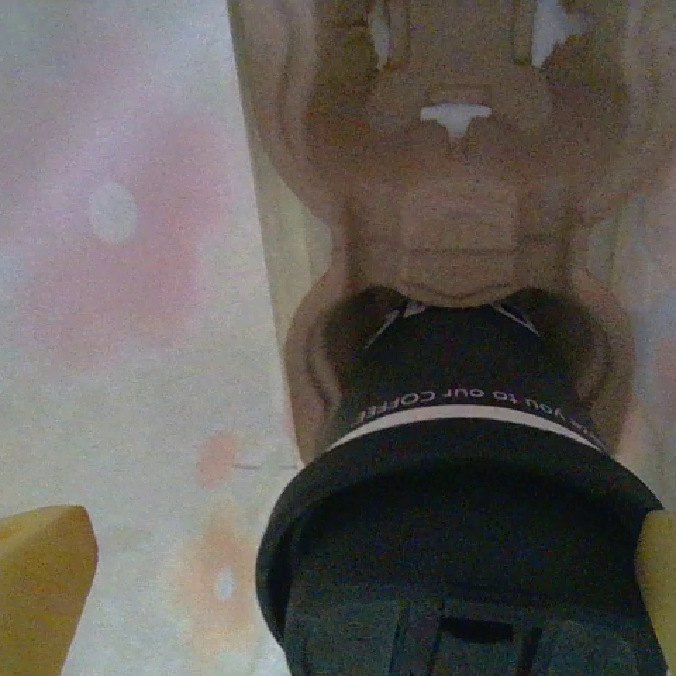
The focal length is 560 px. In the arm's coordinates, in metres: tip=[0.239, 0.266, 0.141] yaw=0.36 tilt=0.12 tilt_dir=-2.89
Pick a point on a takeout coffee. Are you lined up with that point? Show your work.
Takeout coffee: pixel (464, 521)
Spot straight below the gripper: (368, 535)
Offset right in the picture ≈ 0.016 m
Offset up in the picture ≈ 0.005 m
Picture right, in the arm's axes = (cos(yaw), sin(yaw)) = (cos(0.36), sin(0.36)) = (0.936, 0.352)
Picture up, in the arm's axes = (-sin(yaw), cos(yaw)) = (-0.352, 0.936)
Move = offset right · picture right + offset up · picture up = 0.016 · (0.936, 0.352) + 0.005 · (-0.352, 0.936) = (0.013, 0.010) m
New position = tip + move = (0.239, 0.266) + (0.013, 0.010) = (0.252, 0.276) m
Distance to move = √(0.013² + 0.010²) = 0.016 m
Lined up (within 0.02 m)? 0.016 < 0.02, so yes
